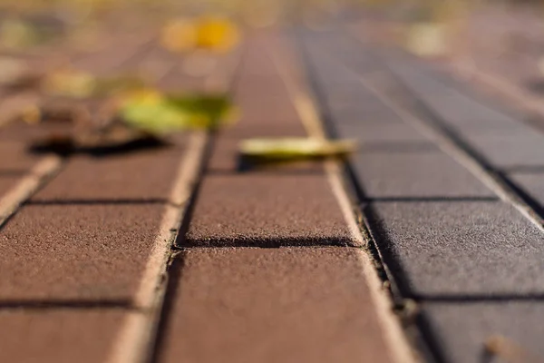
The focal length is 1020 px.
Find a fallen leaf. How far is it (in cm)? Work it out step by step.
Location: (295, 148)
Opposite edges: (239, 149), (354, 147)
Size in the image = sqrt((354 - 239)^2 + (149 - 147)^2) = 115 px
Actual size: about 9.0 cm
Depth = focal length * actual size / size in the image = 1020 * 9.0 / 115 = 79.8 cm
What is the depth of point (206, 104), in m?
0.941
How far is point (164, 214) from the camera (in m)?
0.678
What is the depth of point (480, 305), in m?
0.562
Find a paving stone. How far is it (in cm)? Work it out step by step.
Location: (267, 211)
Opposite edges: (194, 211), (341, 213)
Size in the image = sqrt((341 - 194)^2 + (213 - 211)^2) = 147 px
Actual size: about 9.8 cm
Depth = focal length * actual size / size in the image = 1020 * 9.8 / 147 = 68.0 cm
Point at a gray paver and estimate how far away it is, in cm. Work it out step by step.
Location: (415, 175)
Opposite edges: (354, 168), (493, 193)
Size in the image = sqrt((493 - 354)^2 + (193 - 168)^2) = 141 px
Actual size: about 10.5 cm
Depth = focal length * actual size / size in the image = 1020 * 10.5 / 141 = 76.0 cm
